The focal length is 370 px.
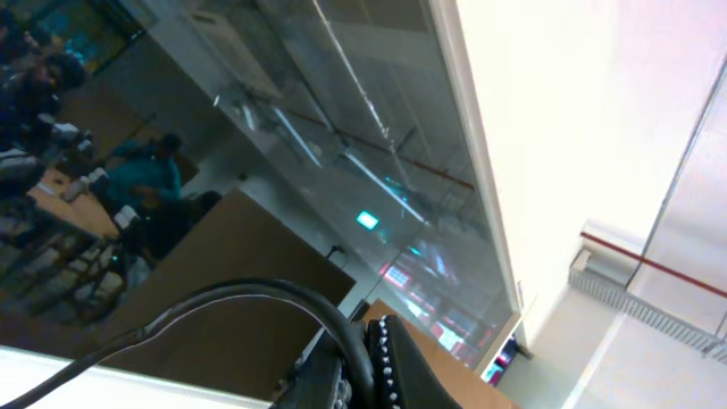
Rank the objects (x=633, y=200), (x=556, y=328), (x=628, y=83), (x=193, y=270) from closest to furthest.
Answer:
(x=193, y=270)
(x=628, y=83)
(x=633, y=200)
(x=556, y=328)

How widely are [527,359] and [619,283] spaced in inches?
38.09

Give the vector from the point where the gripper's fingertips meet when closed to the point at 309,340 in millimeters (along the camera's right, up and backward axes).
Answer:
(-160, -350, -950)

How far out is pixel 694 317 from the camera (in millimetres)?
2592

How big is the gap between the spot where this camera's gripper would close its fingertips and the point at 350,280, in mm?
1025

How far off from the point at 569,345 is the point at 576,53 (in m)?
2.59

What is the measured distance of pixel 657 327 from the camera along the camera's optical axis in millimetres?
2787

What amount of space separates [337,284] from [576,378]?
2752 millimetres

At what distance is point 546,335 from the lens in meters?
3.14

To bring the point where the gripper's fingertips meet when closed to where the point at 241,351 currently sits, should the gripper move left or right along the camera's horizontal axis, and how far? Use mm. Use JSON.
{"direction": "left", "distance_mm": 361}

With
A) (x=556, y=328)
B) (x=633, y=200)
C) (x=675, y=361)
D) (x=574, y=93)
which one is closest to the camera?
(x=574, y=93)

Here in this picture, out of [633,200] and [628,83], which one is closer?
[628,83]

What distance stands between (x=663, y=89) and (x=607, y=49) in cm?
36.3

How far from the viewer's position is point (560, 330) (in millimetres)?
3109

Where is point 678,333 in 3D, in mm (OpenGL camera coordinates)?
(2295, -942, -2680)

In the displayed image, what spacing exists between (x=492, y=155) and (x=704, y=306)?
246.6 cm

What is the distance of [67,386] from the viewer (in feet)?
1.78

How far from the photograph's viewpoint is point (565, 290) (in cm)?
324.2

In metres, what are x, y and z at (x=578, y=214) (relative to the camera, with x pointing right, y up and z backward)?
(1.412, -0.060, -2.436)

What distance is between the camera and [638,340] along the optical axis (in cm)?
282.9

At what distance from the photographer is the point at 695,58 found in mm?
1464

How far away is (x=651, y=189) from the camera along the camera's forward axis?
216.7 centimetres

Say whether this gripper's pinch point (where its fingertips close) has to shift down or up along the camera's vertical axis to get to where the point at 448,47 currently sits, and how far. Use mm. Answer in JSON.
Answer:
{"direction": "up", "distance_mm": 402}

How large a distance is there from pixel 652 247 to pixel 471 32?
2621 millimetres

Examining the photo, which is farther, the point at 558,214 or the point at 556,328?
the point at 556,328

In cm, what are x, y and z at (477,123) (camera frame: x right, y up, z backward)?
(32.0, 23.5, -105.8)
